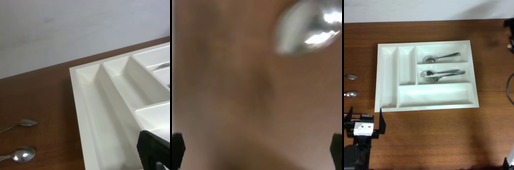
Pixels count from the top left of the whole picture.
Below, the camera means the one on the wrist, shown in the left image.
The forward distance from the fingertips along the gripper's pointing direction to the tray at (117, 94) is 20.2 centimeters.
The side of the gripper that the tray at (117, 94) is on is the right.
